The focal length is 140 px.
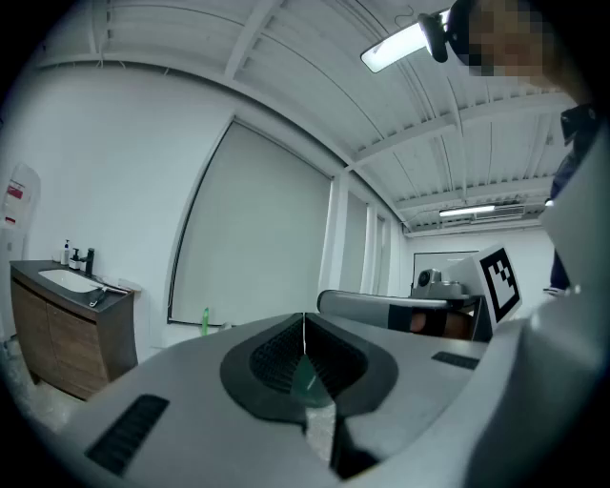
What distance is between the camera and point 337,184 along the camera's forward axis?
2.157m

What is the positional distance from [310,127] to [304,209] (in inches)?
42.77

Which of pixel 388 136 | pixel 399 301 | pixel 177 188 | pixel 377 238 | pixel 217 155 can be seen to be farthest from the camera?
pixel 377 238

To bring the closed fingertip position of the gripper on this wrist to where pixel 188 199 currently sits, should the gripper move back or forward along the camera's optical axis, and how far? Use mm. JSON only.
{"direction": "forward", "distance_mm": 861}

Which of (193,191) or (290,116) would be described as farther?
(290,116)

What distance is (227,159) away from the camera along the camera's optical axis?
1313 millimetres

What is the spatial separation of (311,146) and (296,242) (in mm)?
1345

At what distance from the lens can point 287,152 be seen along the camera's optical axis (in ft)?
5.820

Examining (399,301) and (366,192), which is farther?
(366,192)

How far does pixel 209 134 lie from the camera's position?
1.023 m

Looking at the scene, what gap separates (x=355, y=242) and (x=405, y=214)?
218.1 cm

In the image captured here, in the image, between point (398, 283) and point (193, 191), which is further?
point (398, 283)

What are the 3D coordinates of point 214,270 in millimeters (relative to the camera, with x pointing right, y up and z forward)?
(-817, -261, 1188)

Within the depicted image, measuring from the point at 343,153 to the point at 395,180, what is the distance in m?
1.312

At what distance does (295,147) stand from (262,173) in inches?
27.83

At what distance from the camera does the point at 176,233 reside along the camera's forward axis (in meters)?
0.896

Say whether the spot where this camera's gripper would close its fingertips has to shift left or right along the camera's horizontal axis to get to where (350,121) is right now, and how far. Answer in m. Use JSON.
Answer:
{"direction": "right", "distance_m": 0.613}

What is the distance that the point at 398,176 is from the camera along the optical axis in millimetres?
2308

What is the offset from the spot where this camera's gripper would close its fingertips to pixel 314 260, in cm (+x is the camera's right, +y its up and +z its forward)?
(12.3, -19.5, 176.3)

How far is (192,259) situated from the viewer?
3.541 ft

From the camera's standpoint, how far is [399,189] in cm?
262.6

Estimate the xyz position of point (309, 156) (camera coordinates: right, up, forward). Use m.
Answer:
(0.078, 1.263, 1.955)

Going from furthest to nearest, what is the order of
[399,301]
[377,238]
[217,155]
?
1. [377,238]
2. [217,155]
3. [399,301]

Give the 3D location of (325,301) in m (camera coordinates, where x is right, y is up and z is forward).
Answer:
(0.017, -0.049, 0.112)

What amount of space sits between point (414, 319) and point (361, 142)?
2.490 m

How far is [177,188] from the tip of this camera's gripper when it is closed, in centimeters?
134.6

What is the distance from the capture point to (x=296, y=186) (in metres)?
1.816
